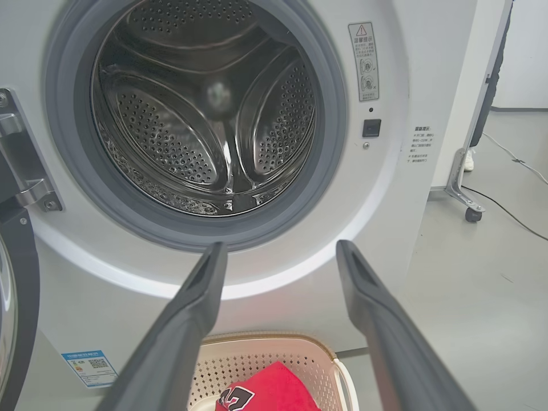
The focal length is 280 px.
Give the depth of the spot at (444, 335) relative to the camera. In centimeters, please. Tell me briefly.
Seen from the camera, the spot at (444, 335) lies at a depth of 68.8 cm.

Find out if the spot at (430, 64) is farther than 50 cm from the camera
no

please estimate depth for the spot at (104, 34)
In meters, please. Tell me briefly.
The camera sees the spot at (104, 34) at a depth of 0.294 m.

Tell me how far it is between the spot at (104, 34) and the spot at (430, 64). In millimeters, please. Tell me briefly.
From the spot at (104, 34) to the spot at (430, 64) it is 350 mm.

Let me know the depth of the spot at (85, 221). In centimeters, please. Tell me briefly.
The camera is separated from the spot at (85, 221) by 35.2 cm.

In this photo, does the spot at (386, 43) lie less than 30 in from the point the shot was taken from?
yes

